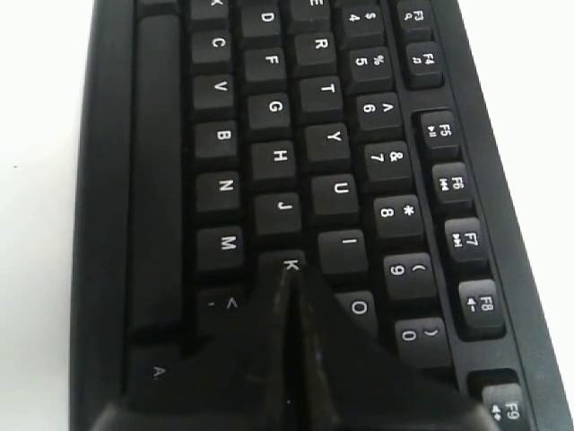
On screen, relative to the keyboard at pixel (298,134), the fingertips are lower.
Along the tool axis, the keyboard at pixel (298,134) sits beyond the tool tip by 1.9 in.
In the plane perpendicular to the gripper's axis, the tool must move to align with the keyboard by 0.1 in to the right and 1.6 in up.
